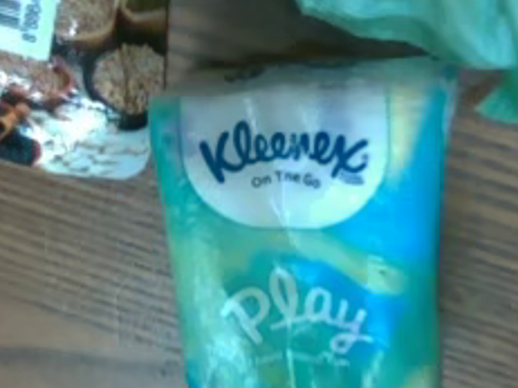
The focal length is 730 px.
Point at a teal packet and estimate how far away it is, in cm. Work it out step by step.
Position in the image: (301, 146)
Edges: (169, 241), (436, 254)
Span in the image = sqrt((436 - 169)^2 + (254 - 241)^2) = 267 px
True span: about 4.9 cm
Distance from the camera = focal length * true span / span in the image = 730 * 4.9 / 267 = 13.4 cm
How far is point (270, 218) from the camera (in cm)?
13.0
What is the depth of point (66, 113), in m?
0.147
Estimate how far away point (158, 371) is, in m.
0.185
